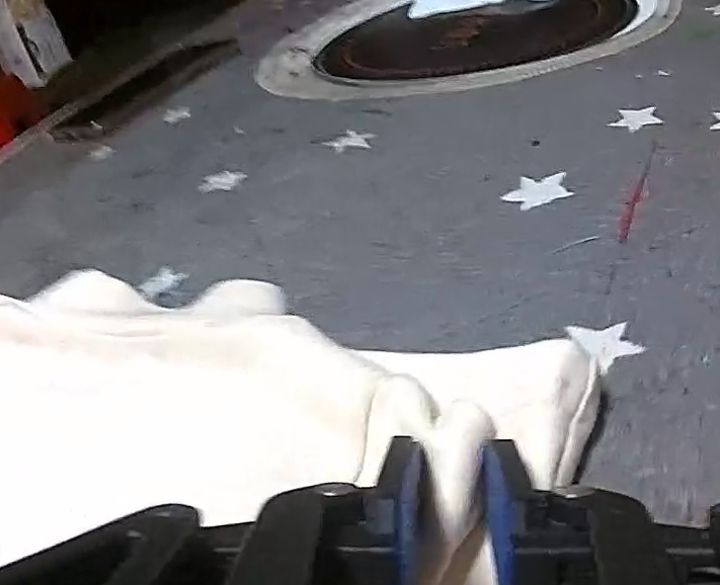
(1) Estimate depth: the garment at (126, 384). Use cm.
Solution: Around 22.6 cm.
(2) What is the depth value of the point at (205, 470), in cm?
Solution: 18.0 cm.
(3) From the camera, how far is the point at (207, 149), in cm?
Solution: It's 43.2 cm away.
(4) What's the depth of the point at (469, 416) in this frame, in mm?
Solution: Around 164 mm.
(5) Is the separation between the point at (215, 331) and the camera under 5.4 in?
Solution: nope
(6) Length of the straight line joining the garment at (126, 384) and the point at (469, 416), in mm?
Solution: Around 115 mm.
